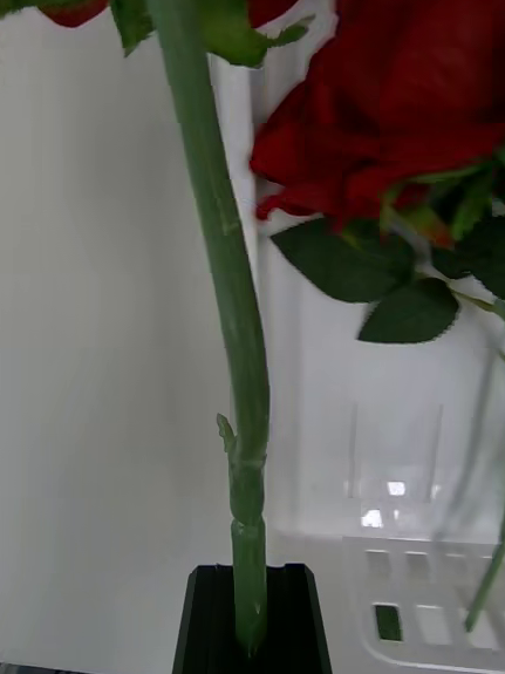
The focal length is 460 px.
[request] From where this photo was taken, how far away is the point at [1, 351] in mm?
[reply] About 308mm from the camera.
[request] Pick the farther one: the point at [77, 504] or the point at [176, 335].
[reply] The point at [77, 504] is the more distant one.
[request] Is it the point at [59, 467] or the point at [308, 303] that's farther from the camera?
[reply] The point at [59, 467] is farther.
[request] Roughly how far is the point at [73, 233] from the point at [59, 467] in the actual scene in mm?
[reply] About 175mm apart.
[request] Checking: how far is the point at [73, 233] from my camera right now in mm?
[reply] Looks like 274mm.
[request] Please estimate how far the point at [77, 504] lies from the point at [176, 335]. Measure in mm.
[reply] Around 167mm.
